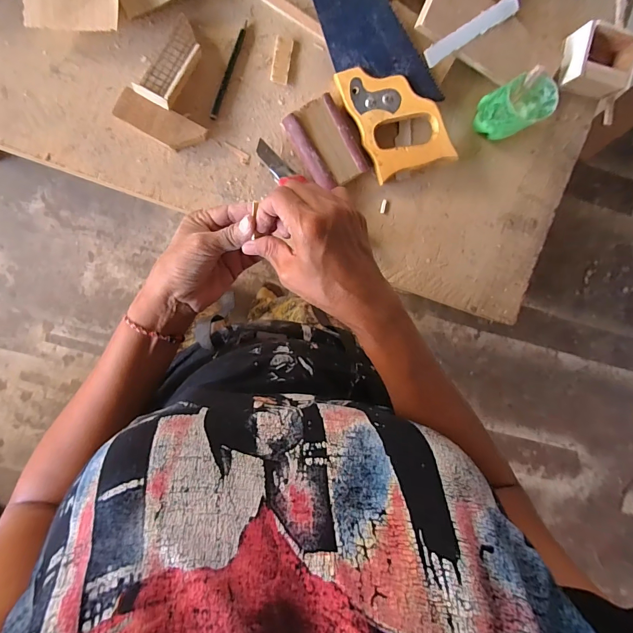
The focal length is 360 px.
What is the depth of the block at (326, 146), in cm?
43.9
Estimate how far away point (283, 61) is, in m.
0.431
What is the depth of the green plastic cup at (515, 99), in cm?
44.0
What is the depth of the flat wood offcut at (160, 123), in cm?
41.7
